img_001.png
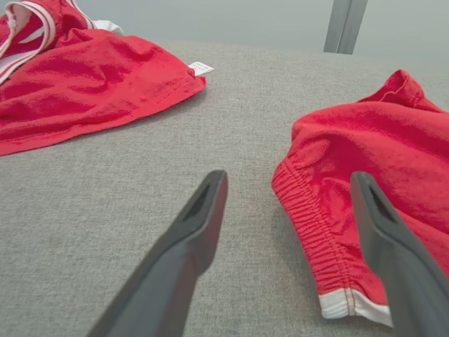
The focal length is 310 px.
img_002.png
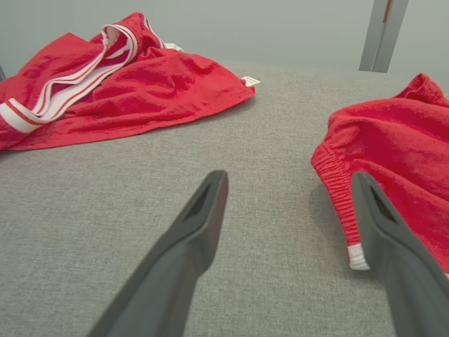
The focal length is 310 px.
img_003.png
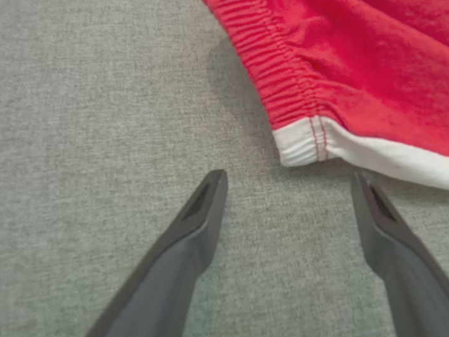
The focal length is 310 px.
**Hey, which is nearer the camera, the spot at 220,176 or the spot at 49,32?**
the spot at 220,176

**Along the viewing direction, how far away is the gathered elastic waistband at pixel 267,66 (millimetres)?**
Close to 99 millimetres.

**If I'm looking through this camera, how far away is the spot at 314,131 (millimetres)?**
Approximately 97 millimetres.

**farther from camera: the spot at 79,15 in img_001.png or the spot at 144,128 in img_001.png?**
Probably the spot at 79,15 in img_001.png.

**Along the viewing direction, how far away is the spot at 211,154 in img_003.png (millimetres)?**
123 millimetres, roughly.

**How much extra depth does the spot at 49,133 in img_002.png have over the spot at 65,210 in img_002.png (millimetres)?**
The gap is 72 millimetres.

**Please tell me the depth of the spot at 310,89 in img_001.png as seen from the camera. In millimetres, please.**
319 millimetres.

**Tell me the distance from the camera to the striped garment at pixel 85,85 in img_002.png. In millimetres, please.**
About 358 millimetres.

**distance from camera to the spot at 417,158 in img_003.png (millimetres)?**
Somewhere near 99 millimetres.

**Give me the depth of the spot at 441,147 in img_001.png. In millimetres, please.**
It's roughly 162 millimetres from the lens.

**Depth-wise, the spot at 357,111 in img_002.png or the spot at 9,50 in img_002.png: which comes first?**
The spot at 357,111 in img_002.png is in front.

